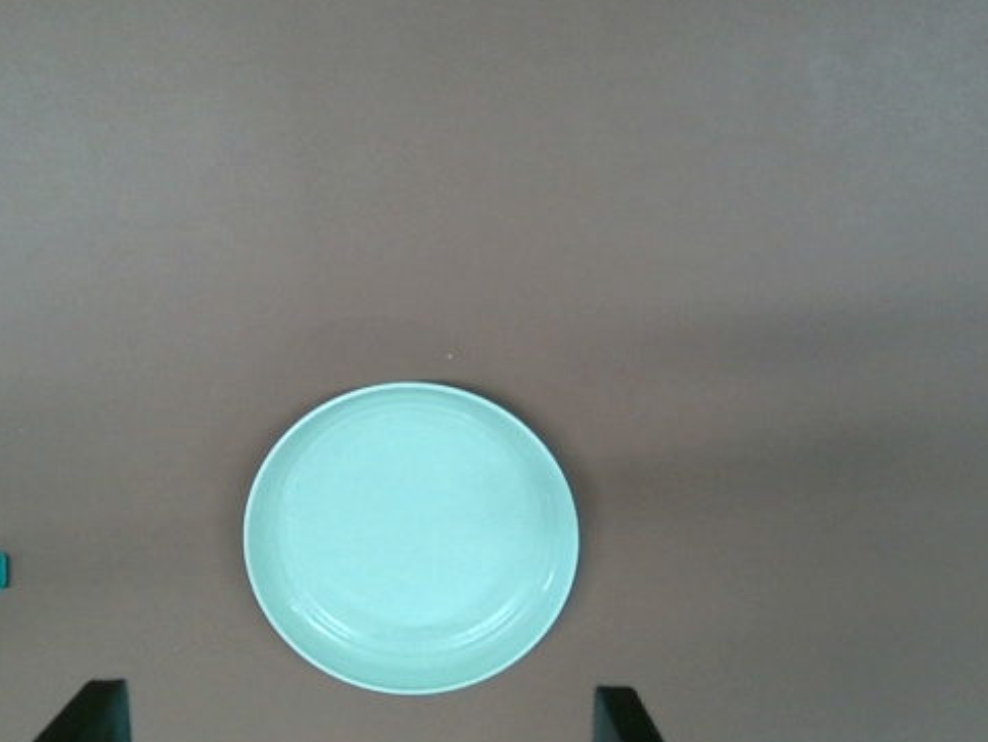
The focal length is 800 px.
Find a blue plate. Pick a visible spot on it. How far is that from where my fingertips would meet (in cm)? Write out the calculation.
Where the fingertips would meet: at (368, 703), depth ≈ 16.4 cm
Blue plate: at (413, 529), depth ≈ 49.1 cm
Forward = object depth - fingertip depth = 49.1 - 16.4 = 32.7 cm
Right of the fingertips ≈ 0.6 cm
Down from the fingertips ≈ 1.1 cm
Distance = √(forward² + right² + down²) = √(32.7² + 0.6² + 1.1²) = 32.7 cm
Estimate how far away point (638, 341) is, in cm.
46.1
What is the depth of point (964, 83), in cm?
42.1
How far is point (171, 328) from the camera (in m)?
0.467
